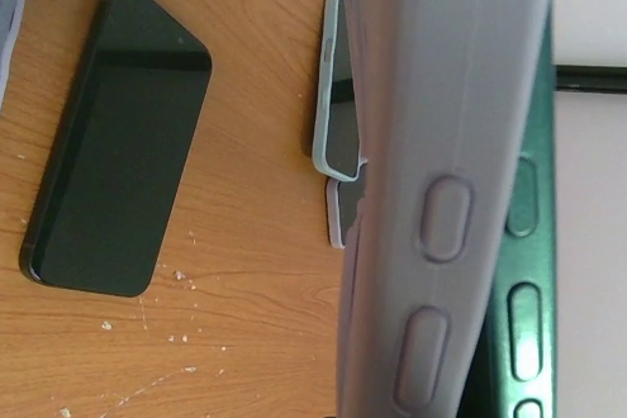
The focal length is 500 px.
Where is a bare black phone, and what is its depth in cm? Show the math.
Pixel: (105, 200)
Edges: (79, 289), (161, 8)
Span in pixels = √((161 − 79)² + (289 − 8)²) = 293 px
Physical span ≈ 14.6 cm
Depth = focal length × physical span / span in pixels = 500 × 14.6 / 293 = 24.9 cm
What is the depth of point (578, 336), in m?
0.721
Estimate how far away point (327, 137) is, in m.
0.409
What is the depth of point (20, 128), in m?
0.205
